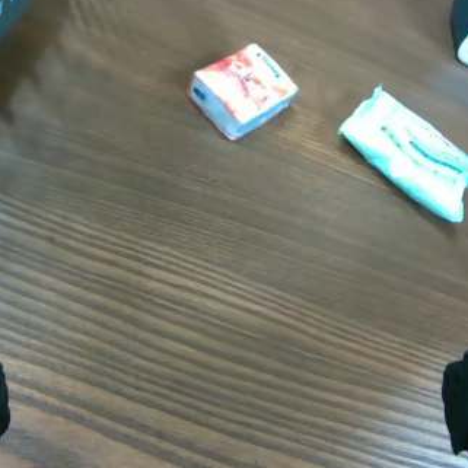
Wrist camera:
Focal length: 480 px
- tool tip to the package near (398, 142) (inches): 13.1
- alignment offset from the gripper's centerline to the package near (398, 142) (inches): right: 5.3, then down: 2.0
